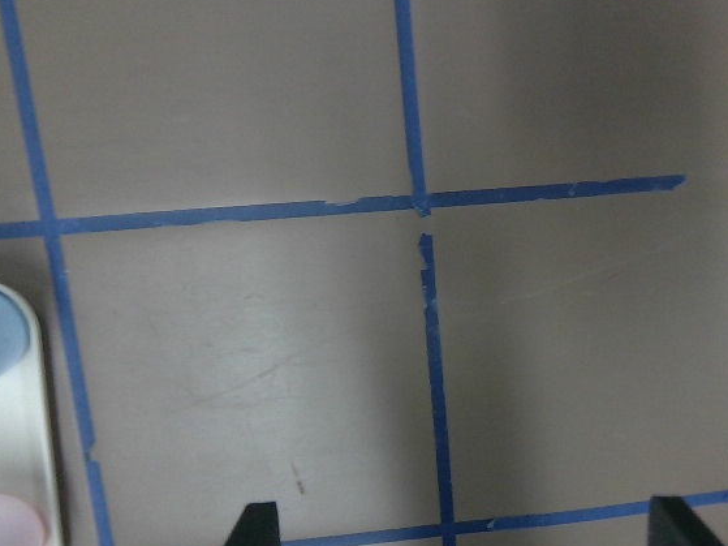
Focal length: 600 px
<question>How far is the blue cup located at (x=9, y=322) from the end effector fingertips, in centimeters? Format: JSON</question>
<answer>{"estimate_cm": 33.8}</answer>
